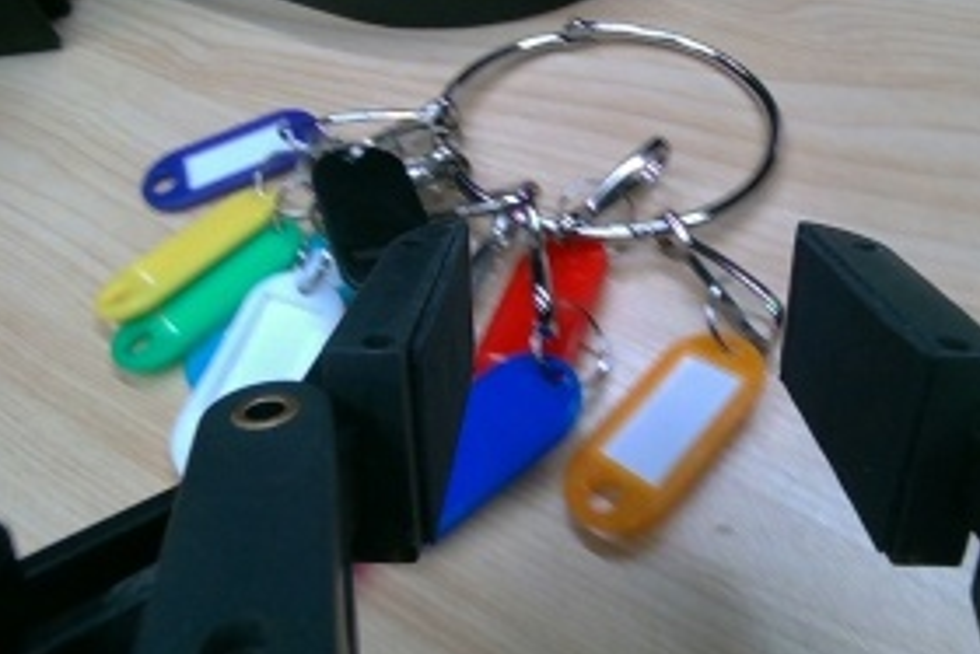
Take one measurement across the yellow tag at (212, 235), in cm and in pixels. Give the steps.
Real span ~ 4.4 cm
Opposite edges: (103, 313), (271, 193)
Apparent span = sqrt((271 - 103)**2 + (313 - 193)**2) = 206 px
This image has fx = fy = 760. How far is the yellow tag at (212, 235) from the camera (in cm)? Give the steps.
Distance = focal length * real span / apparent span = 760 * 4.4 / 206 = 16.2 cm
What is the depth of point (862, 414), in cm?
8.4
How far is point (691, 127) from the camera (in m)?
0.199
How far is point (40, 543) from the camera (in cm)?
13.9
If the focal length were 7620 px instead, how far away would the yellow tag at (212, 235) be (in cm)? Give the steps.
Distance = focal length * real span / apparent span = 7620 * 4.4 / 206 = 162.8 cm
